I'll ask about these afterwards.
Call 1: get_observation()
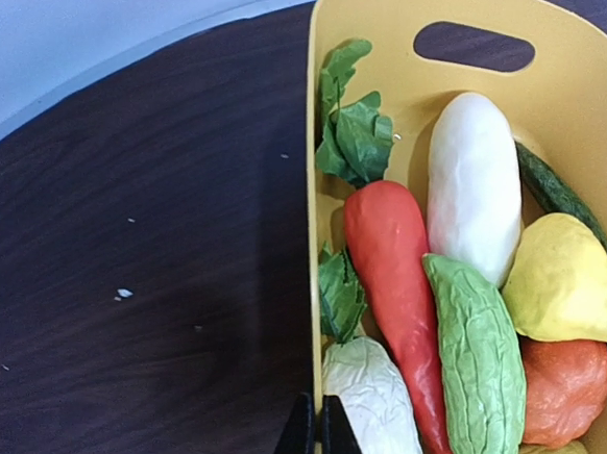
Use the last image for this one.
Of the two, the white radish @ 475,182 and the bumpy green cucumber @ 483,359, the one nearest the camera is the bumpy green cucumber.
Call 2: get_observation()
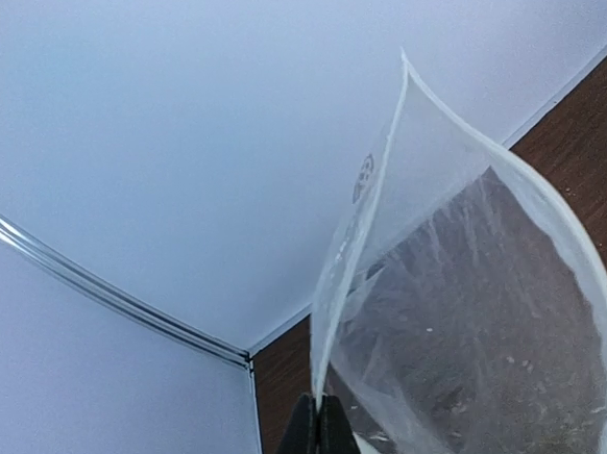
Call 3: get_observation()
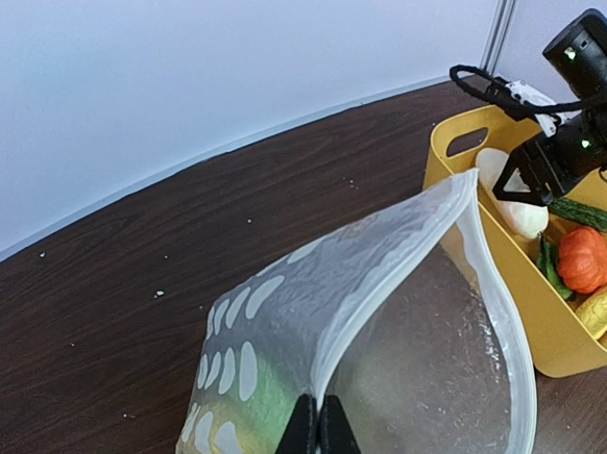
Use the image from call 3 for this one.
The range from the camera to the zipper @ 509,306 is 14 centimetres.
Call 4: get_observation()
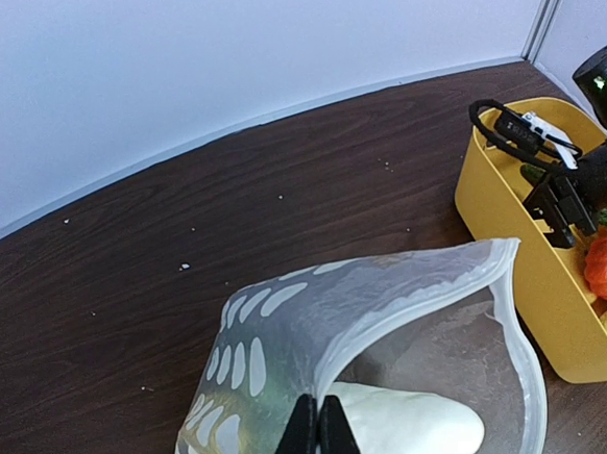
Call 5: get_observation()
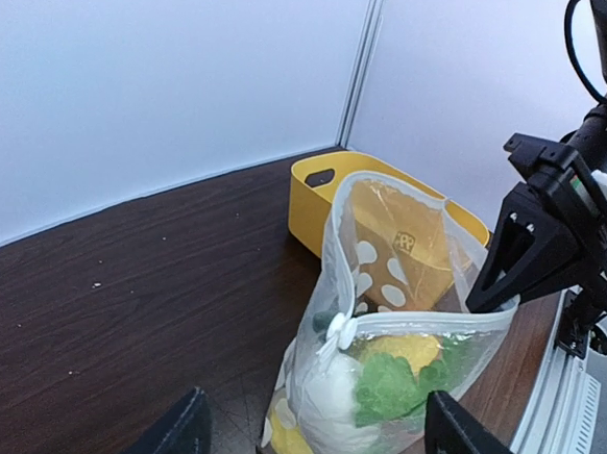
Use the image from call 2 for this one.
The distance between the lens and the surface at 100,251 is 55 centimetres.
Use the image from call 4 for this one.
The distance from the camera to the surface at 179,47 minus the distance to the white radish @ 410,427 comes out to 23 centimetres.
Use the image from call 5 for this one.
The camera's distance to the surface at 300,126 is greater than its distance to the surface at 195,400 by 80 centimetres.
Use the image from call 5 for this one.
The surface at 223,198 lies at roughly 66 centimetres from the camera.
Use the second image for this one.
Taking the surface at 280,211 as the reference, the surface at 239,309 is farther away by 11 centimetres.
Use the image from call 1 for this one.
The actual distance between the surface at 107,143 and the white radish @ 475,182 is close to 24 centimetres.
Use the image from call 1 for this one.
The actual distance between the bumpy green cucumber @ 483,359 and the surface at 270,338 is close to 12 centimetres.
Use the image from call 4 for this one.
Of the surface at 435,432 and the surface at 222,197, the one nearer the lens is the surface at 435,432.
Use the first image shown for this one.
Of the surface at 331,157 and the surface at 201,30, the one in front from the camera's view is the surface at 331,157.
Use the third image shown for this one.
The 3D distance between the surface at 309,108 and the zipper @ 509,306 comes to 49 centimetres.
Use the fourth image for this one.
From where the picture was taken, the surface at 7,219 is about 43 centimetres away.
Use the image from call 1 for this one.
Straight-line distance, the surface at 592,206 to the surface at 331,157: 18 centimetres.
